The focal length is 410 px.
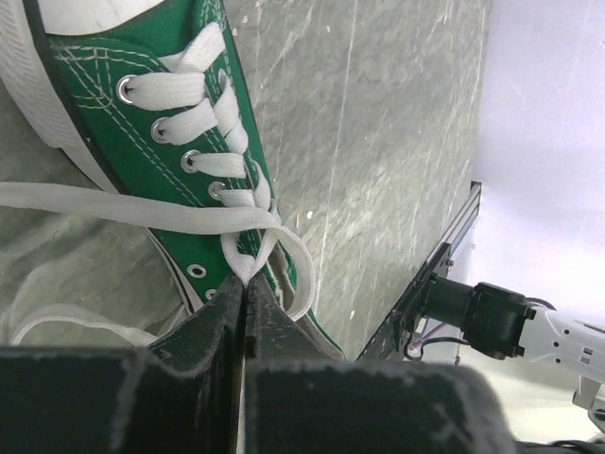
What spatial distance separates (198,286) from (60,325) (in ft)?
0.20

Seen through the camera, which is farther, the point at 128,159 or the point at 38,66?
the point at 128,159

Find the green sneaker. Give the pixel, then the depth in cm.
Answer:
[149, 104], 12.7 cm

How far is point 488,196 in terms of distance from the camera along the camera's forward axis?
0.81 m

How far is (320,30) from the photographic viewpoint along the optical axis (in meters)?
0.28

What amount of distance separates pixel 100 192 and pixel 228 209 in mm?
46

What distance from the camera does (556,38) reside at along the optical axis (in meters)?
0.63

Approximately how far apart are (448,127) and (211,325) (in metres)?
0.53

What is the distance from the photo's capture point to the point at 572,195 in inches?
28.59

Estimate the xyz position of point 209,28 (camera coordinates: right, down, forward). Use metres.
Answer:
(-0.034, -0.071, 0.144)

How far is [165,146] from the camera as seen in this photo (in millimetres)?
143

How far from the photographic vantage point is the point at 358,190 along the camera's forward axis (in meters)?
0.38

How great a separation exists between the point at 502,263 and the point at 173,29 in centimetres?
86.7

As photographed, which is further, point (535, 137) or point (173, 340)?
point (535, 137)

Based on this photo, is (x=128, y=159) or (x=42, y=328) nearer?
(x=128, y=159)

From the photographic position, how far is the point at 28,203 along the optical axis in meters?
0.13

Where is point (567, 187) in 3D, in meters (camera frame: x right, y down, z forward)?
(0.443, -0.066, 0.724)

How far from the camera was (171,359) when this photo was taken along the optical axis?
7.0 centimetres
